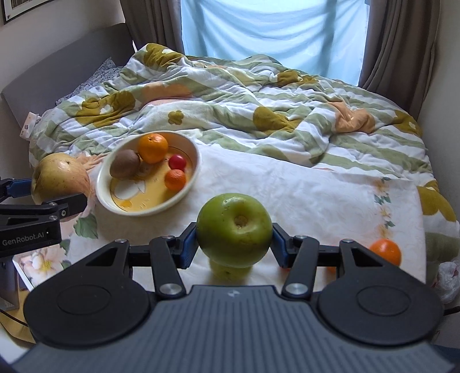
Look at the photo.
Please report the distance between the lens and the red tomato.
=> 35.0 centimetres.
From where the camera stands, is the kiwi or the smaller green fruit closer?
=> The smaller green fruit.
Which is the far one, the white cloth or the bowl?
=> The bowl.
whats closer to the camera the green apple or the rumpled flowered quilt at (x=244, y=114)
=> The green apple.
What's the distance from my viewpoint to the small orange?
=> 31.8 centimetres.
